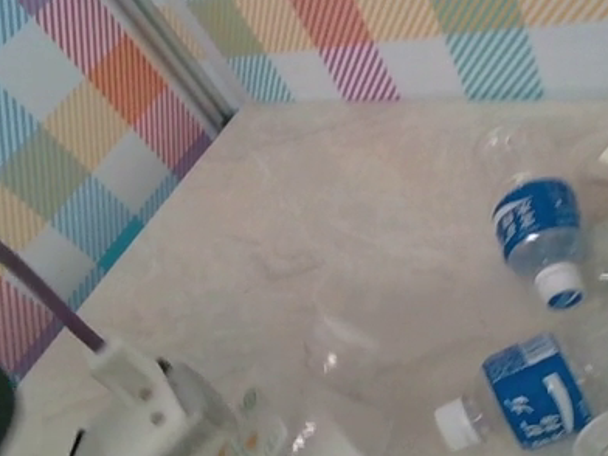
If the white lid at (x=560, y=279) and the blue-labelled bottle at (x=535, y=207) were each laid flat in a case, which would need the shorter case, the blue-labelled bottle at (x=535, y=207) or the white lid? the white lid
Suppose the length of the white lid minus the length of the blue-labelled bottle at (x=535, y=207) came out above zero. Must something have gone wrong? yes
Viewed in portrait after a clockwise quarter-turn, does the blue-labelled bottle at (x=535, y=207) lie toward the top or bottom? bottom
